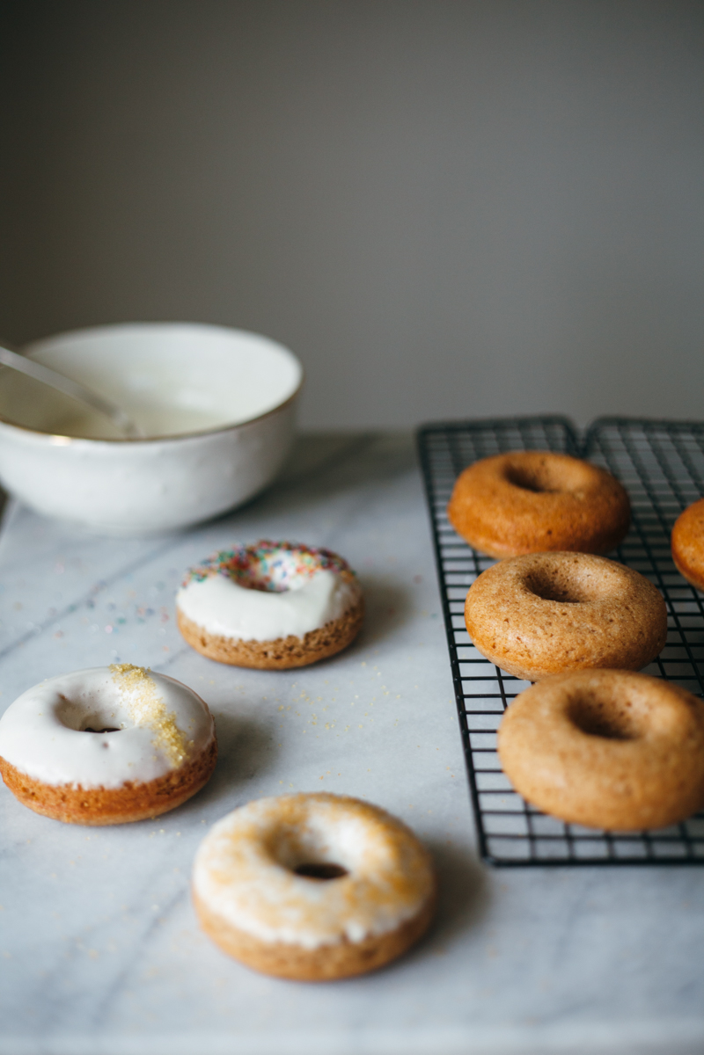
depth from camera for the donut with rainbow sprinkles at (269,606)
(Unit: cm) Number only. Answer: 53.2
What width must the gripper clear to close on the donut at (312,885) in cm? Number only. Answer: 7.9
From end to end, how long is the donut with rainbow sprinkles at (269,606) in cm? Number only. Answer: 8.0
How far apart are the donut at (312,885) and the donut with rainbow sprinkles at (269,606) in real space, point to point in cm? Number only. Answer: 15.0
